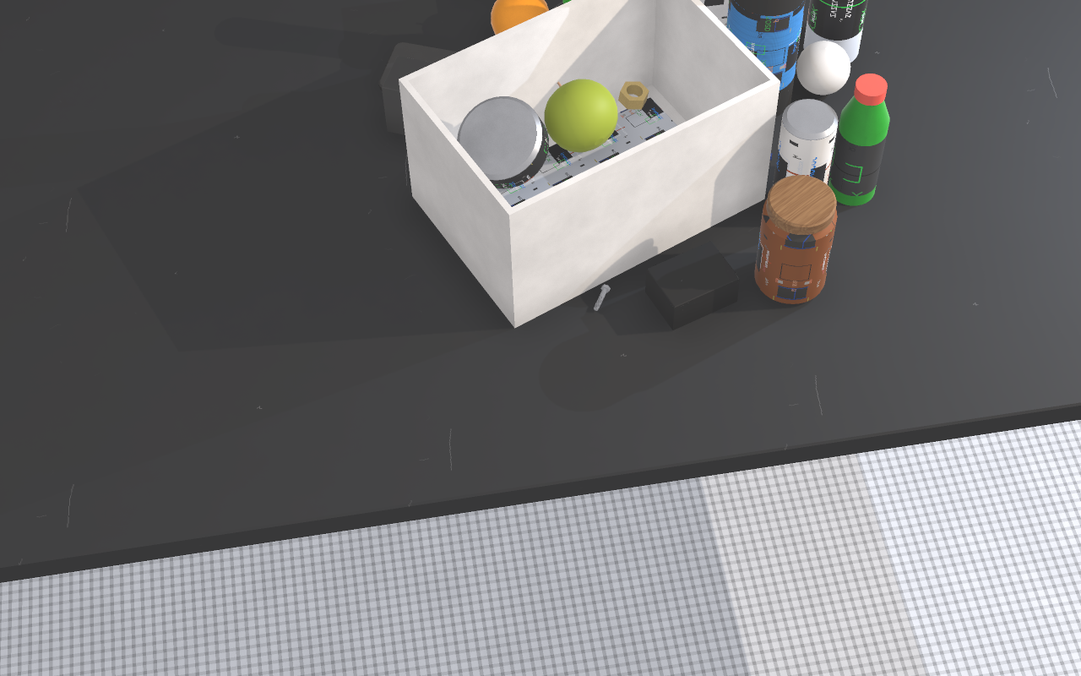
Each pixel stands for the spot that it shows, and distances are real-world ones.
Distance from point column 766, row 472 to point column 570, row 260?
0.80 meters.
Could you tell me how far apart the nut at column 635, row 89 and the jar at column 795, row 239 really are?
0.25 meters.
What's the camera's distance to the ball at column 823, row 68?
1.81 meters.
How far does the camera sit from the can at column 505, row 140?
1.66 meters.
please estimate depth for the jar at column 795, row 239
1.61 meters.
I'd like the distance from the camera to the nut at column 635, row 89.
1.75 meters.
